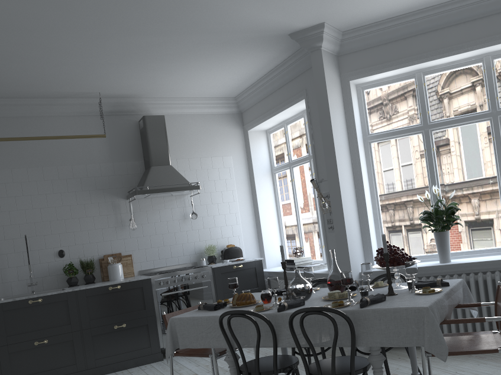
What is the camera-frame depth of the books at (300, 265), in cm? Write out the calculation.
Edge pixels: (286, 263), (312, 265)
Physical size across the line of sight: about 33.8 cm
Size in pixels = sqrt((312 - 286)^2 + (265 - 263)^2) = 26 px
Focal length: about 520 px
Depth = focal length * physical size / size in pixels = 520 * 33.8 / 26 = 676.0 cm
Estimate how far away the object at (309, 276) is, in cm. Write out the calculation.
Edge pixels: (309, 266), (311, 284)
Physical size across the line of sight: about 15.4 cm
Size in pixels = sqrt((311 - 309)^2 + (284 - 266)^2) = 18 px
Depth = focal length * physical size / size in pixels = 520 * 15.4 / 18 = 444.9 cm
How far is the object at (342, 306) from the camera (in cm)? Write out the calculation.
Edge pixels: (323, 305), (350, 304)
Physical size across the line of sight: about 17.7 cm
Size in pixels = sqrt((350 - 323)^2 + (305 - 304)^2) = 27 px
Depth = focal length * physical size / size in pixels = 520 * 17.7 / 27 = 340.9 cm
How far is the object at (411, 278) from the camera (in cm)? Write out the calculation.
Edge pixels: (411, 260), (411, 292)
Physical size across the line of sight: about 22.2 cm
Size in pixels = 292 - 260 = 32 px
Depth = focal length * physical size / size in pixels = 520 * 22.2 / 32 = 360.8 cm
